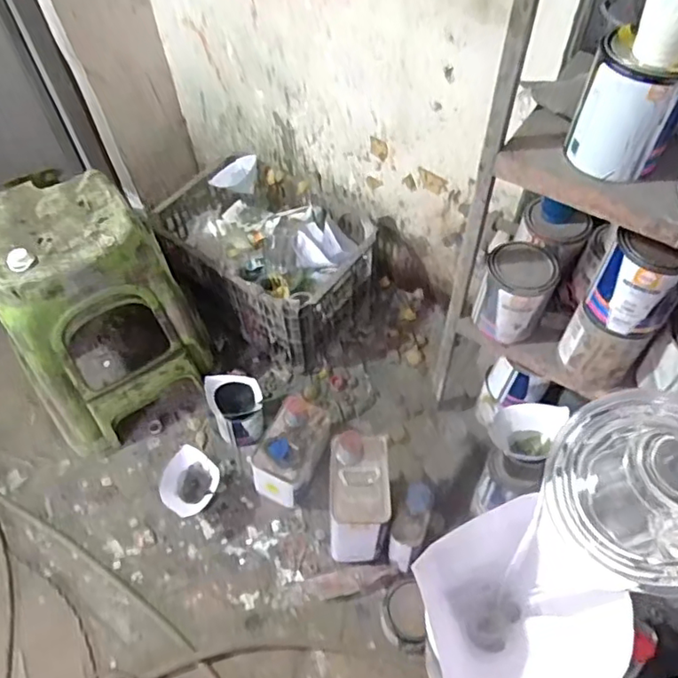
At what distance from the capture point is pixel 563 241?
0.937 metres

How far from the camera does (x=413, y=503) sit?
1.099 m

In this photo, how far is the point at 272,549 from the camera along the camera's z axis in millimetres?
1256

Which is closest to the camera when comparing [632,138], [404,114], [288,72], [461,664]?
[461,664]

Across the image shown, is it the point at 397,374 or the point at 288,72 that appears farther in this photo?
the point at 397,374

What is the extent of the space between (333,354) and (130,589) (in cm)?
70.3

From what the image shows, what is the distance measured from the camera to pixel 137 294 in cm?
116.2

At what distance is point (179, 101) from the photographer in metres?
1.674

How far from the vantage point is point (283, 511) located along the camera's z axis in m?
1.305

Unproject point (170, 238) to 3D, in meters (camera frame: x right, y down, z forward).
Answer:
(-0.402, -0.241, 1.392)

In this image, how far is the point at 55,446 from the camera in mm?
1406

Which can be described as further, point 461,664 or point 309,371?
point 309,371

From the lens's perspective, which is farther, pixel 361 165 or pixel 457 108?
pixel 361 165

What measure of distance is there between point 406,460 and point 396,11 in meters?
0.930

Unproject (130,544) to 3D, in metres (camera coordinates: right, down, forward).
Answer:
(-0.447, 0.441, 1.251)

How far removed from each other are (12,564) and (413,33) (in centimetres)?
134.1

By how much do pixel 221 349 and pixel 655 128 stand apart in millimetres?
1133

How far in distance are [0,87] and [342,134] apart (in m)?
0.793

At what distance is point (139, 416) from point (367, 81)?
942 mm

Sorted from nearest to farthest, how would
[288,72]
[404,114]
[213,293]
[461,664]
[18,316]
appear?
1. [461,664]
2. [18,316]
3. [404,114]
4. [288,72]
5. [213,293]

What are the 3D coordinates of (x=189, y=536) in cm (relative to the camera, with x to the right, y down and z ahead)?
(-32.4, 42.7, 126.1)

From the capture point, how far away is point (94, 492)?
1.310 meters

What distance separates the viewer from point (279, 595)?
120.3 cm
